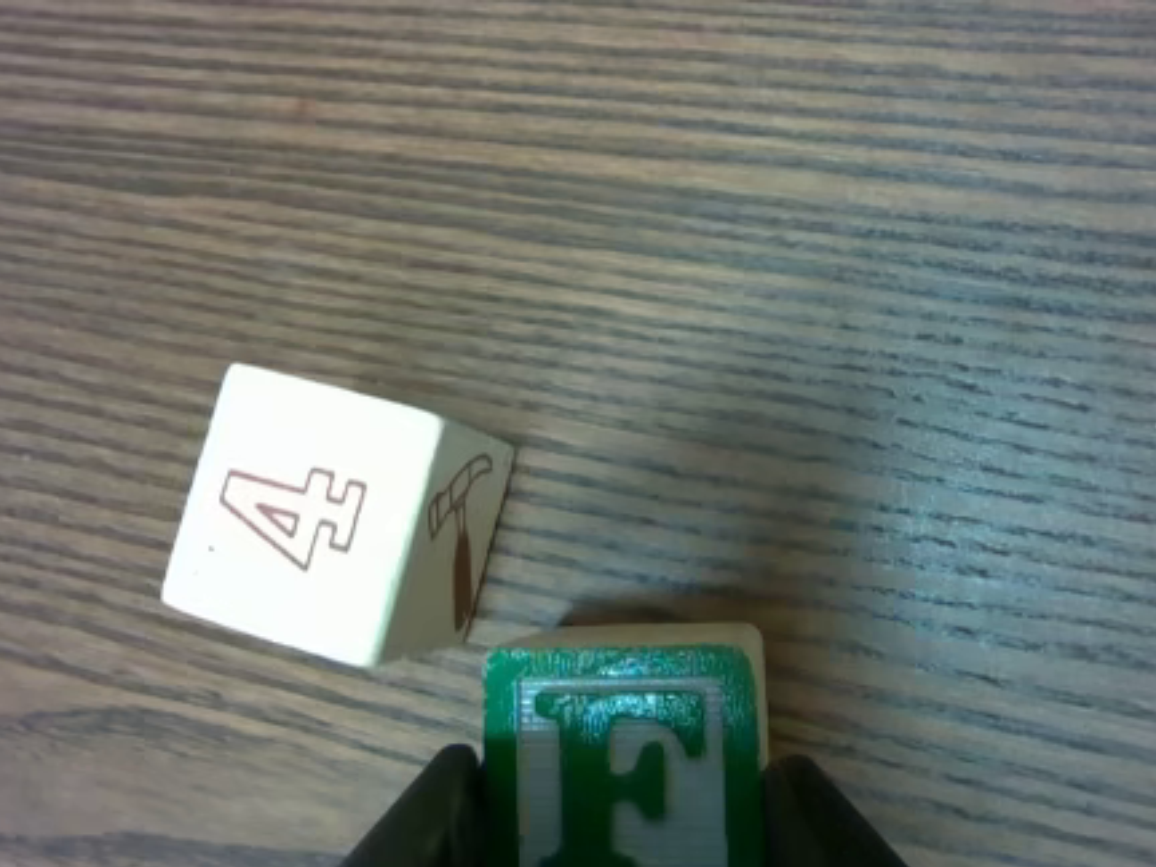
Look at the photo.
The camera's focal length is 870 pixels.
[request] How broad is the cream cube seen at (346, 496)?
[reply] 1.5 inches wide.
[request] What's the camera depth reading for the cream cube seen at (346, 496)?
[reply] Its depth is about 4.0 inches.
